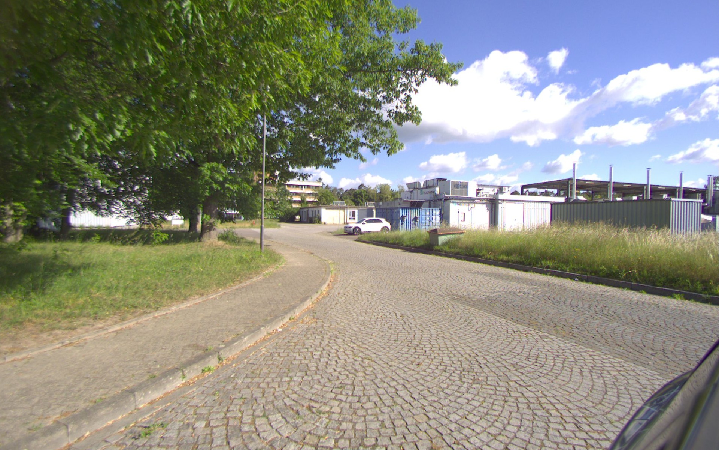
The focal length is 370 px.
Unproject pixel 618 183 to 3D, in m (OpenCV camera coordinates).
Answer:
(40.62, -5.47, 57.31)

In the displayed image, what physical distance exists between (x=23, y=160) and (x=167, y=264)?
4720mm

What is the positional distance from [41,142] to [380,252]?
13961 mm

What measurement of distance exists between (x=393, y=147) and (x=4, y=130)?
15.3 metres

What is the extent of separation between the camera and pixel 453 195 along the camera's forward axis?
127ft

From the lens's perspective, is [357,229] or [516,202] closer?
[357,229]

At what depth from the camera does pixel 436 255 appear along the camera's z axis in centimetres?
1595

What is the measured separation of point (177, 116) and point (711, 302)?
10.6 metres

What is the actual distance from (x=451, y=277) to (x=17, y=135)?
864cm

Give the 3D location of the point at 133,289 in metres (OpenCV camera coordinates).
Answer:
(-3.67, 1.09, 6.16)

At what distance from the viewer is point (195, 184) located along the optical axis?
14915mm

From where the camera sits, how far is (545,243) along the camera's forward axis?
1341cm

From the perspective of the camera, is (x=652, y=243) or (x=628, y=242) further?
(x=628, y=242)

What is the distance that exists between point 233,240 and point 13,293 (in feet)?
47.9

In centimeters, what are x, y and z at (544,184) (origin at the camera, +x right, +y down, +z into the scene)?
(2724, -498, 5332)

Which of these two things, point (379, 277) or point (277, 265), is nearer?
point (379, 277)

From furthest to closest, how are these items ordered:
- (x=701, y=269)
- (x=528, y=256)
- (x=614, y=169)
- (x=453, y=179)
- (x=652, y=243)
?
(x=614, y=169) > (x=453, y=179) > (x=528, y=256) > (x=652, y=243) > (x=701, y=269)

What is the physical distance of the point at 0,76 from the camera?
314 centimetres

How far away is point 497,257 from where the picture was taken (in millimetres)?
14330

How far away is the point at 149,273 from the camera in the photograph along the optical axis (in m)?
7.67

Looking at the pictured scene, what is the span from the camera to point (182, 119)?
197 inches

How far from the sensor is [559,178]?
5183 cm

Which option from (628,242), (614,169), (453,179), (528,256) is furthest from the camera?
(614,169)
